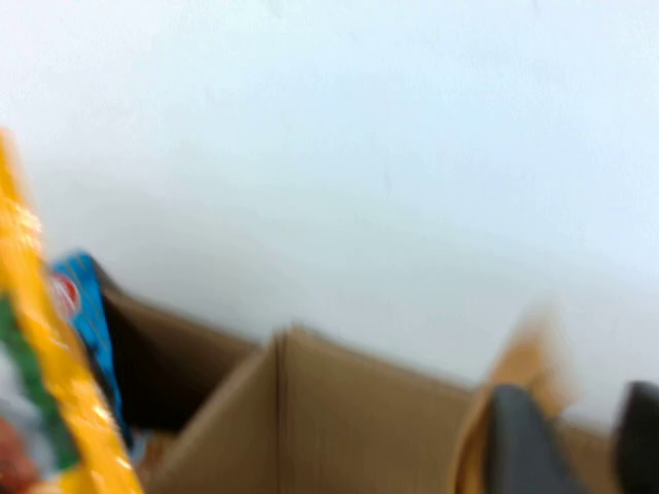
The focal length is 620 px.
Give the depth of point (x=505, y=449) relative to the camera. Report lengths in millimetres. About 89 mm.
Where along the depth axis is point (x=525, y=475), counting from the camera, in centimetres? About 8.2 cm.
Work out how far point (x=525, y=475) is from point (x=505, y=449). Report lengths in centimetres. About 0.7 cm.
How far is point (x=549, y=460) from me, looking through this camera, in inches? About 3.4 in.
